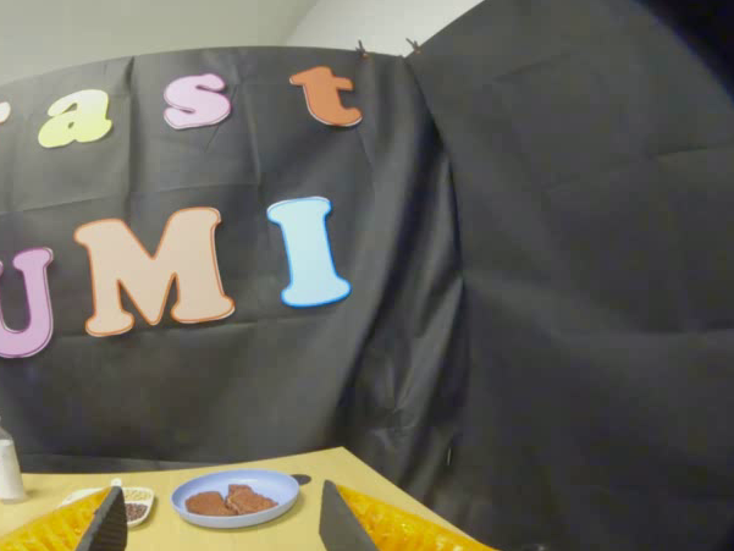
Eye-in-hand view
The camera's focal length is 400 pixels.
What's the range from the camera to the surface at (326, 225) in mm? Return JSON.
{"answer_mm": 1048}
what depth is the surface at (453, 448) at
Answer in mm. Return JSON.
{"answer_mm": 1020}
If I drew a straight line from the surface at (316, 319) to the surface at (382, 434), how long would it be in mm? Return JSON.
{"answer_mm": 367}
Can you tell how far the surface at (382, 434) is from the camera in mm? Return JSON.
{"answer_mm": 922}
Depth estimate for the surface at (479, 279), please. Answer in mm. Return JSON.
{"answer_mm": 1048}
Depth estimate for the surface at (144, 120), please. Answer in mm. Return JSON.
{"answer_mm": 973}
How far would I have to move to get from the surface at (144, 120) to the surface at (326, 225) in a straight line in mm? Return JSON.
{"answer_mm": 646}
